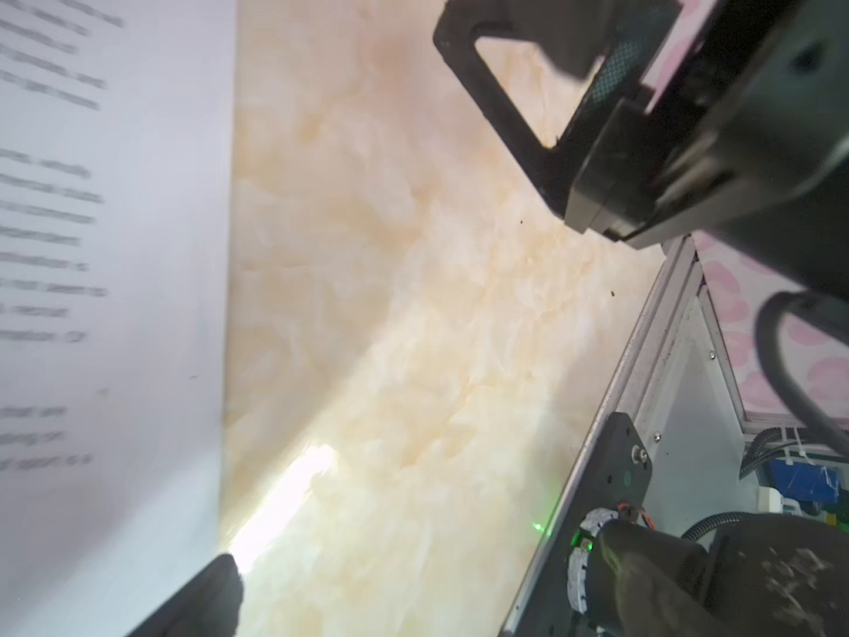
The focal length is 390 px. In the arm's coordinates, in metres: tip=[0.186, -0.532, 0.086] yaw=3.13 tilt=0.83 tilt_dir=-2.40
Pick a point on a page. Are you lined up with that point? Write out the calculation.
Page: pixel (54, 111)
Spot straight below the gripper: (302, 504)
Offset right in the picture ~ -0.074 m
Offset up in the picture ~ 0.114 m
Picture right, in the arm's axes = (cos(yaw), sin(yaw)) = (cos(3.13), sin(3.13)) = (-1.000, 0.012)
Picture up, in the arm's axes = (-sin(yaw), cos(yaw)) = (-0.012, -1.000)
Move = offset right * picture right + offset up * picture up = -0.074 * (-1.000, 0.012) + 0.114 * (-0.012, -1.000) = (0.073, -0.115) m
Goal = tip + move = (0.186, -0.532) + (0.073, -0.115) = (0.259, -0.647) m
Length of the move = sqrt(0.073**2 + (-0.115)**2) = 0.136 m
Lined up (within 0.02 m)? 0.136 >= 0.02, so no
